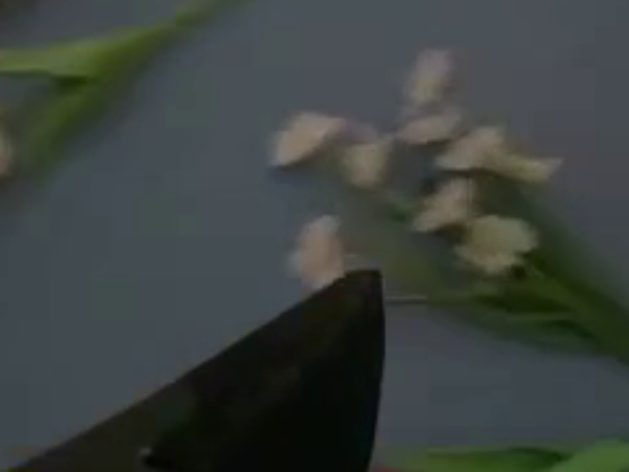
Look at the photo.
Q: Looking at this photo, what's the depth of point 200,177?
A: Around 42.1 cm
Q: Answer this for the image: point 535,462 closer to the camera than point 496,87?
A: Yep
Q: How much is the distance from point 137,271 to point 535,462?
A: Around 19.3 cm
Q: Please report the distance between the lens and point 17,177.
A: Around 41.7 cm
